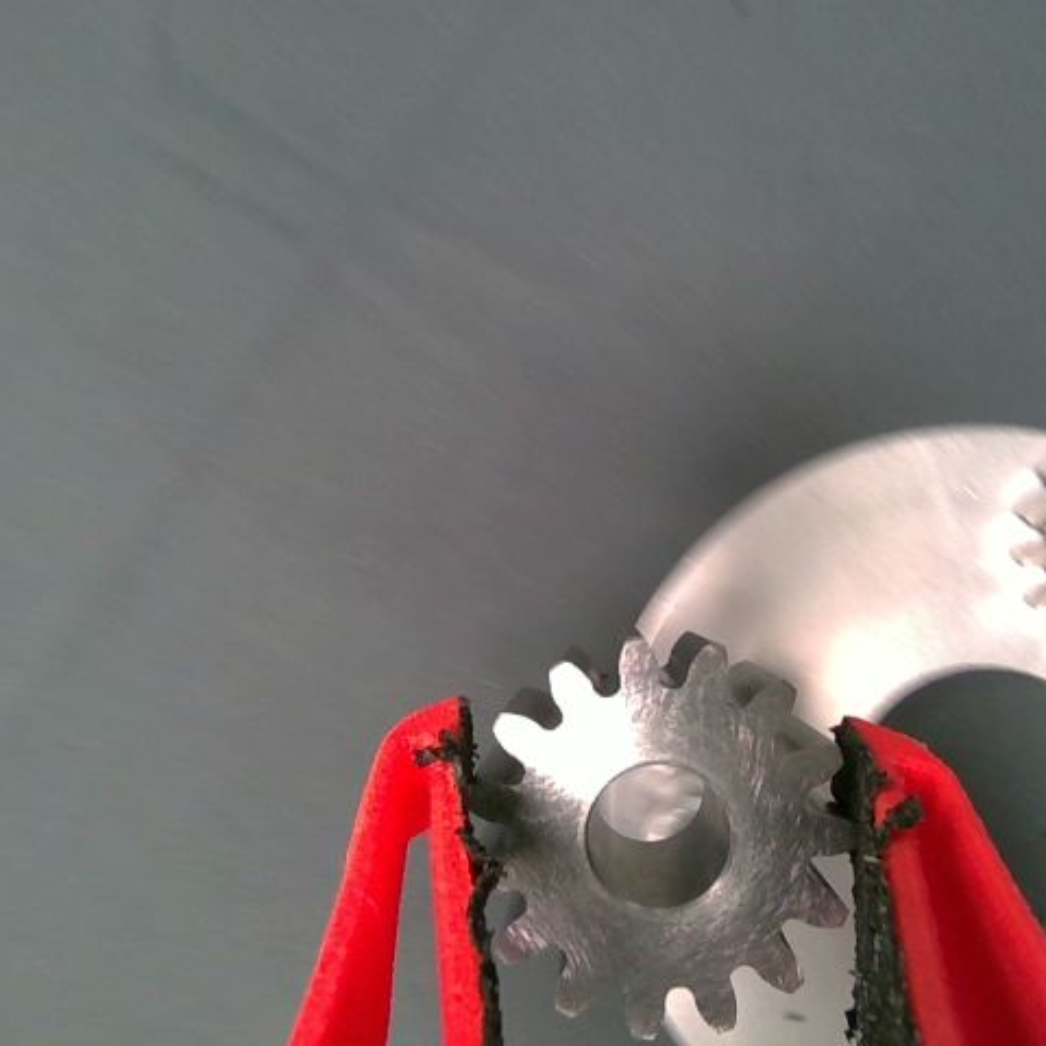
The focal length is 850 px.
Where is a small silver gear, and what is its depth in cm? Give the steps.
Position in the image: (665, 909)
Edge pixels: (511, 837), (848, 837)
Size in the image = 848 - 511 = 337 px
Real size ≈ 3.5 cm
Depth = focal length * real size / size in the image = 850 * 3.5 / 337 = 8.8 cm
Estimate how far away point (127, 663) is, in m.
0.17
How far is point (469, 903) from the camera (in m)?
0.07
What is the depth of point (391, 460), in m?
0.17
